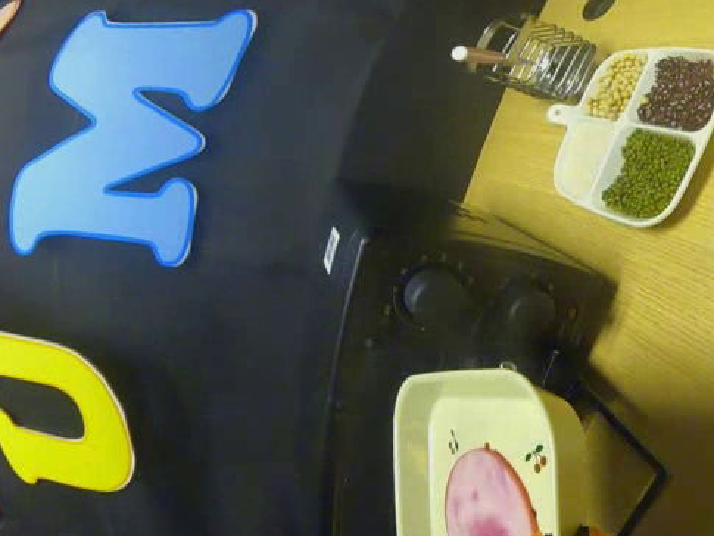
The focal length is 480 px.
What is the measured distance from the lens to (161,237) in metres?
0.56

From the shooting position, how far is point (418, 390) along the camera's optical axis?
9.34 inches

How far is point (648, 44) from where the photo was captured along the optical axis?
0.30 metres

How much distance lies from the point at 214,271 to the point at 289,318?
0.12 metres

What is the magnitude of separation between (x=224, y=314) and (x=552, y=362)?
445mm

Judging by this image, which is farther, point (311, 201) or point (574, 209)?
point (311, 201)

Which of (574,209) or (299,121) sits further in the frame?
(299,121)

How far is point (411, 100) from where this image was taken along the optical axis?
540 mm

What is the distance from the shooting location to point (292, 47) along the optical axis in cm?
50.8

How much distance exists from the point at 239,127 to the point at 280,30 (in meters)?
0.14

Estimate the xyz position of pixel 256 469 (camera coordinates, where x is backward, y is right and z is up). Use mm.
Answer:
(-687, -186, -339)

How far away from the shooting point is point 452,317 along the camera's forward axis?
0.883ft

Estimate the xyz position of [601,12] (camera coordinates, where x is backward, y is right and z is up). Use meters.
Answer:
(-0.373, 0.204, 0.310)

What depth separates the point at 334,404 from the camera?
0.929ft

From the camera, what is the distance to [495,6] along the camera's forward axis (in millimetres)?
508

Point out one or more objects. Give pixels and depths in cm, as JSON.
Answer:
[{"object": "cream dish", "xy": [480, 466], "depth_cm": 18.3}]

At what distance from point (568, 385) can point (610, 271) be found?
0.10m
